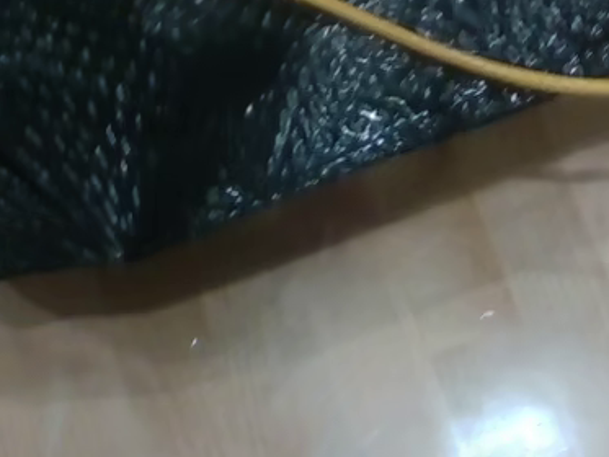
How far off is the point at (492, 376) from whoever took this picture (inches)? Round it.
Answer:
16 inches
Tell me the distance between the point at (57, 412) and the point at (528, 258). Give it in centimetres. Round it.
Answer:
22 centimetres
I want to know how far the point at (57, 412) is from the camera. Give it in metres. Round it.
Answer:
0.45 metres
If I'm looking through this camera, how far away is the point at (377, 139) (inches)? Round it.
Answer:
15 inches
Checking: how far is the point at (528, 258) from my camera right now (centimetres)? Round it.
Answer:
42 centimetres
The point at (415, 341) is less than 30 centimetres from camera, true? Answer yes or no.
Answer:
No
